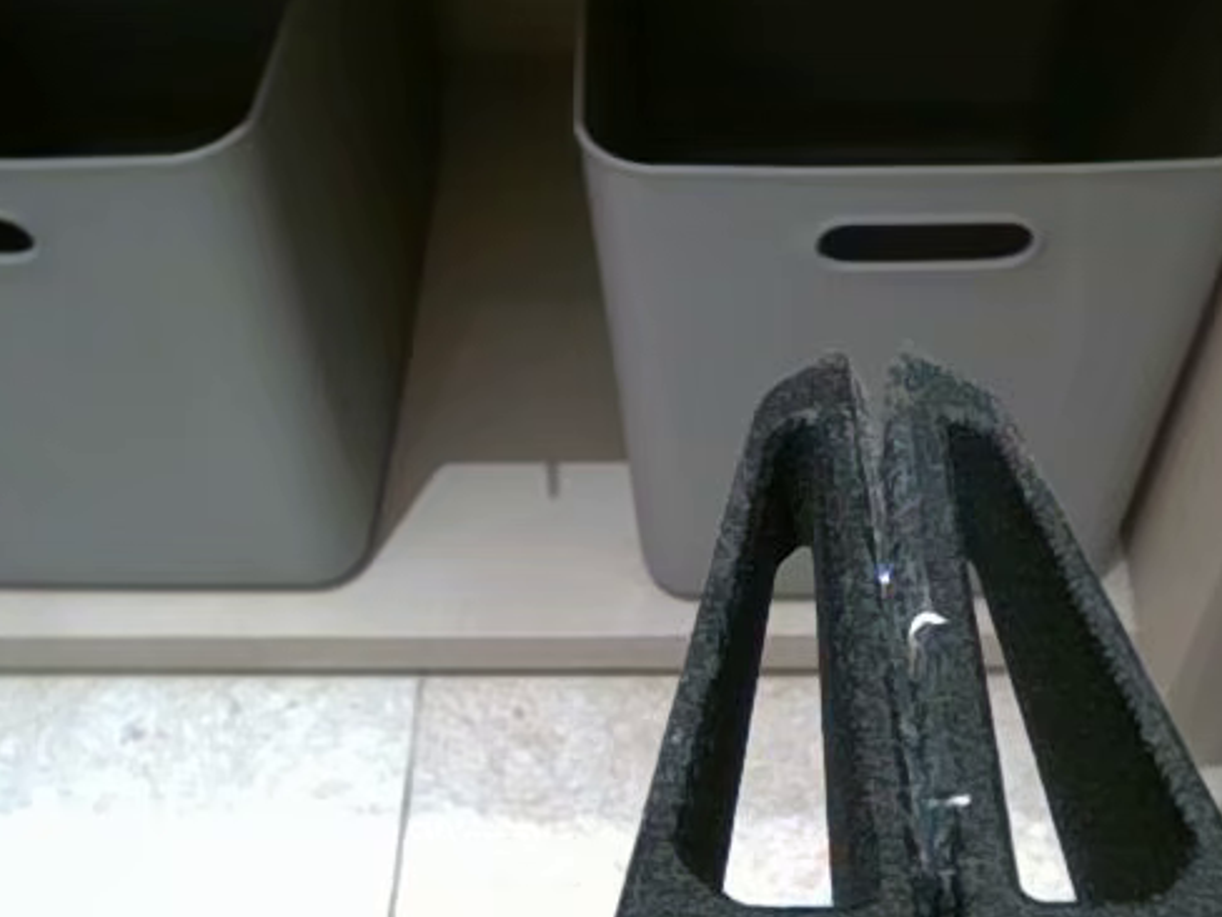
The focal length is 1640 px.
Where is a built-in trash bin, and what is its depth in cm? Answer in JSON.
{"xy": [995, 103], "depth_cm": 86.0}
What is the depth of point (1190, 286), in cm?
63.3
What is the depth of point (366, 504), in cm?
81.2
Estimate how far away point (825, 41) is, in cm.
82.6
